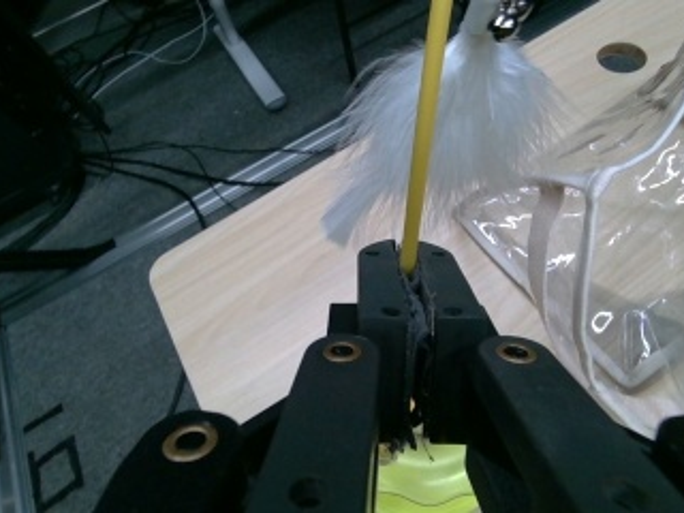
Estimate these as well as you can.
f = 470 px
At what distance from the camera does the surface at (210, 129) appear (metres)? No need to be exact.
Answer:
Approx. 1.48 m
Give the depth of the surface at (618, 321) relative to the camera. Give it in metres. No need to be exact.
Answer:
Approx. 0.36 m
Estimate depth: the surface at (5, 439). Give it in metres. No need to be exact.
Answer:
Approx. 1.09 m
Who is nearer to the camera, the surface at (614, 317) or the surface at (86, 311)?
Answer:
The surface at (614, 317)
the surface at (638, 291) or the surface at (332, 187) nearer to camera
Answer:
The surface at (638, 291)
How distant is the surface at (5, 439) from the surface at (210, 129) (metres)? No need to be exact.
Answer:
Approx. 0.98 m
